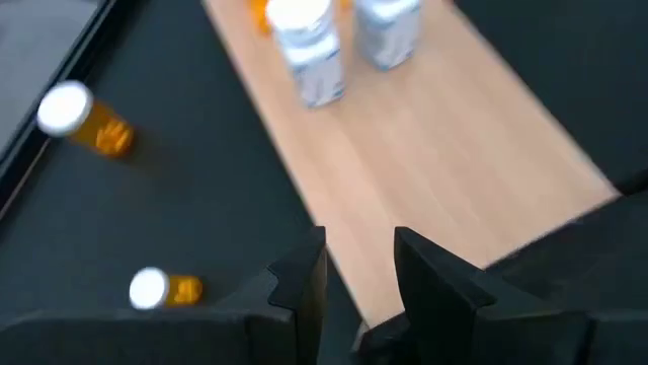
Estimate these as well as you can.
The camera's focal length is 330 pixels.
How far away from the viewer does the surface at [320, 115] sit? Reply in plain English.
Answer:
About 27.7 cm from the camera.
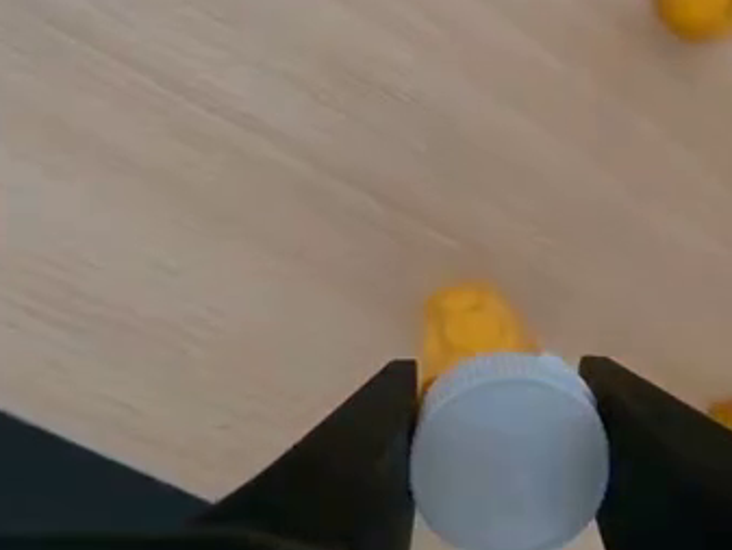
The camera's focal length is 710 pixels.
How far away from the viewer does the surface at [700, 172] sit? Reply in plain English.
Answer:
About 14.8 cm from the camera.
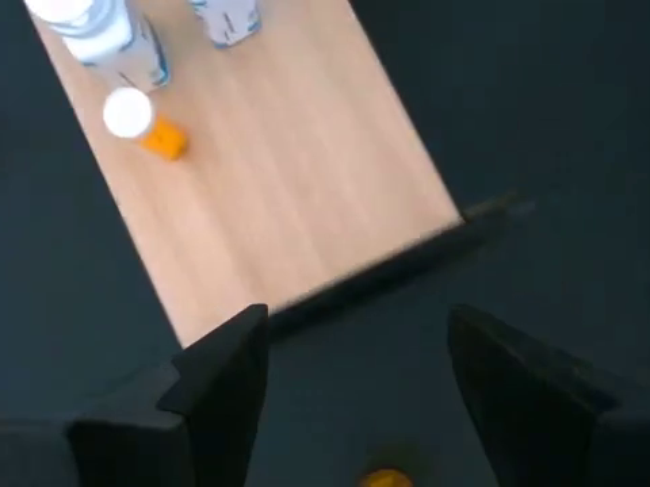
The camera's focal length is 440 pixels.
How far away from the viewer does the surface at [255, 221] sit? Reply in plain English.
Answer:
About 28.5 cm from the camera.
